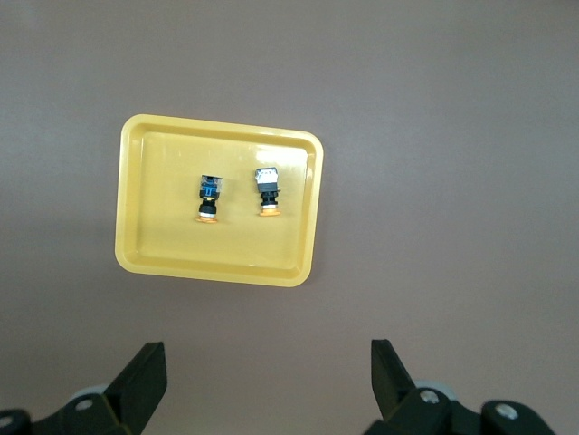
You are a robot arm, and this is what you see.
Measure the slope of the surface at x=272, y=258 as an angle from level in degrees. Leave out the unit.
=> 1
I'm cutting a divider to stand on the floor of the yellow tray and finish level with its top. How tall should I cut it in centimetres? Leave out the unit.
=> 2.4
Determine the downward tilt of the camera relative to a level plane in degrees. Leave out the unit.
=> 84
